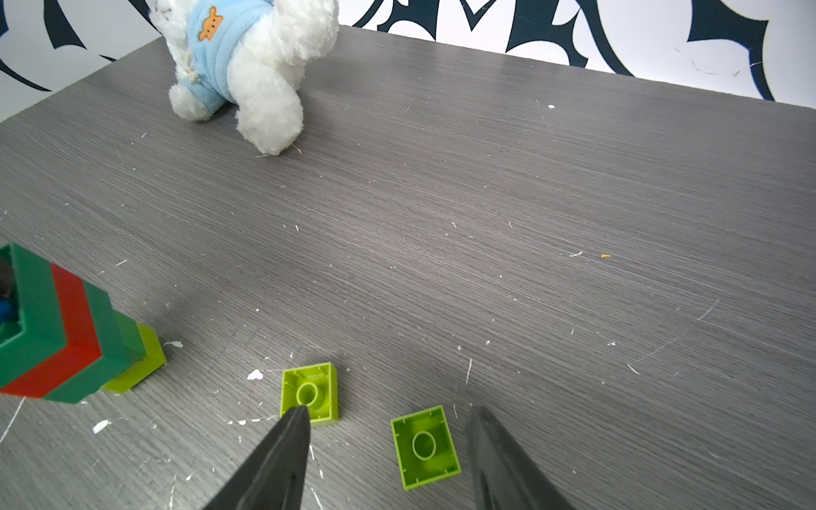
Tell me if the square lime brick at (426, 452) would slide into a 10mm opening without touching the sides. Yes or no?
no

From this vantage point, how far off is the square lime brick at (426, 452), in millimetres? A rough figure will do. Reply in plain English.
158mm or so.

